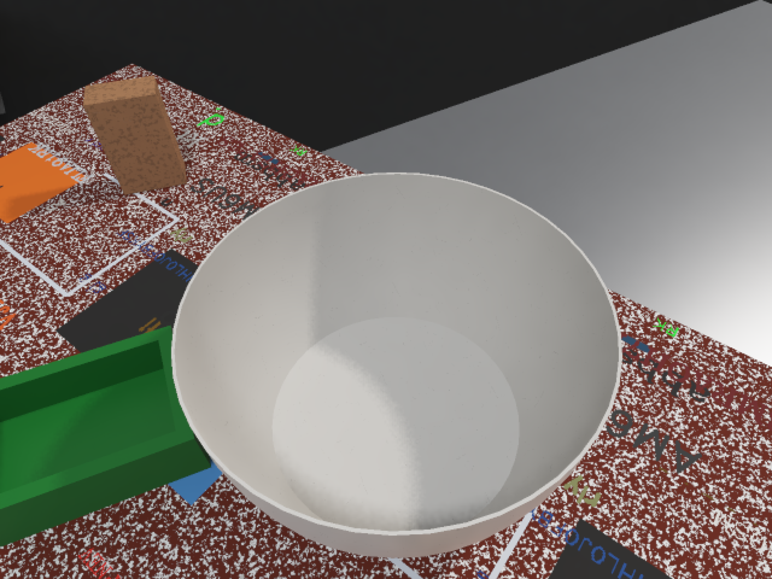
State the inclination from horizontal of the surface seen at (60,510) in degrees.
90 deg
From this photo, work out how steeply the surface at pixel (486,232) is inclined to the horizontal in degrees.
82 deg
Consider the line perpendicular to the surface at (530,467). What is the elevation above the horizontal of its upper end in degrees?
24 deg
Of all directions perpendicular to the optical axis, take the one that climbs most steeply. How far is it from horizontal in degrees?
41 deg
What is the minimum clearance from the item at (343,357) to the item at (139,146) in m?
0.155 m
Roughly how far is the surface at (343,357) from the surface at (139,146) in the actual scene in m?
0.206 m
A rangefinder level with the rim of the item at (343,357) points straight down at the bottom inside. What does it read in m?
0.083 m
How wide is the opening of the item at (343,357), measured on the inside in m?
0.165 m
